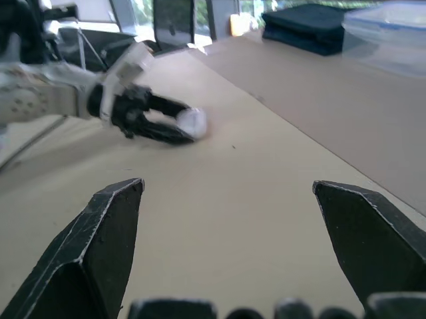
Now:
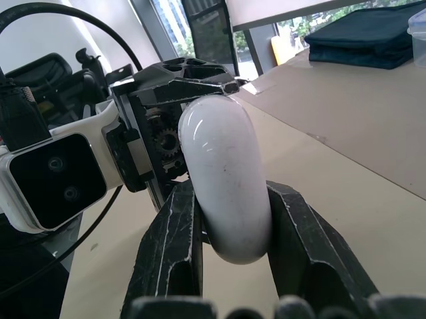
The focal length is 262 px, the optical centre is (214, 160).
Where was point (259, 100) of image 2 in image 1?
[210, 60]
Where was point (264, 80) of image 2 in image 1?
[217, 45]
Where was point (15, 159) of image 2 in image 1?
out of view
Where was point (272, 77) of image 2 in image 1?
[225, 44]
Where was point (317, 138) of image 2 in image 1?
[255, 97]
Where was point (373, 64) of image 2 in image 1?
[312, 49]
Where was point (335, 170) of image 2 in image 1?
[265, 121]
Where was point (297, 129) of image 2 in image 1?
[239, 88]
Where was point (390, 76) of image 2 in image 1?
[323, 61]
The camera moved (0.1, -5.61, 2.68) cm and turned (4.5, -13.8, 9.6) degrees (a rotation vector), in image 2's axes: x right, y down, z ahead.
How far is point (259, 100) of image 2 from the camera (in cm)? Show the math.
Match in image 1: (210, 60)
Lens distortion: small
Corrected for the turn = (210, 60) rotated by (-4.5, 13.8, -9.6) degrees = (258, 78)
Shift in y = 78 − 100 = -22 px
Pixels from centre = 78 − 160 = -82 px
Depth = (focal length × move down − pixels from centre × move ahead) / shift = (262 × (-5.61) − (-82) × 2.68) / (-22) = (-1469.82 − (-219.76)) / (-22) = -1250.06 / (-22) = 56.8 cm
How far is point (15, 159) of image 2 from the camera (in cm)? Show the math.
Match in image 1: out of view, so can't triangulate
Estimated depth ≈ 12.3 cm
